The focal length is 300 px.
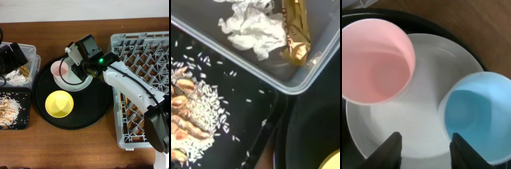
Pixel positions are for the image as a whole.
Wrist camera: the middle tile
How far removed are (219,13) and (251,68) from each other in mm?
85

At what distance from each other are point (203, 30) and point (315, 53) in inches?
5.34

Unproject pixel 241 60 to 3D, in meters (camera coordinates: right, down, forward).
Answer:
(-0.014, -0.027, 0.348)

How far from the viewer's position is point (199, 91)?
385mm

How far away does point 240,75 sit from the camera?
0.386 meters

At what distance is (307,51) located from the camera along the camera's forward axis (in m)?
0.355

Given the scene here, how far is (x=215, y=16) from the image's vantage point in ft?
1.246

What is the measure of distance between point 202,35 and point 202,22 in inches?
1.43

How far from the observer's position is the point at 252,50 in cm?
37.0

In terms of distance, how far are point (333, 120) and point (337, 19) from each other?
0.132 m

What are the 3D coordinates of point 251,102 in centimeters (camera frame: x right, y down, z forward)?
(-0.3, 2.3, 38.7)

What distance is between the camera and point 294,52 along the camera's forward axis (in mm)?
356

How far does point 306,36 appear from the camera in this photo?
35.3 centimetres

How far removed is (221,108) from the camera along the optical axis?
387 millimetres

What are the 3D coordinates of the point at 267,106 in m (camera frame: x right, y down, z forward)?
(0.016, 0.028, 0.386)

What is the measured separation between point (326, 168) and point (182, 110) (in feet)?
0.592

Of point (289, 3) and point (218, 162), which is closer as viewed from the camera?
point (289, 3)

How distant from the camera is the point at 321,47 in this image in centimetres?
36.3

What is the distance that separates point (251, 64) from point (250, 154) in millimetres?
112
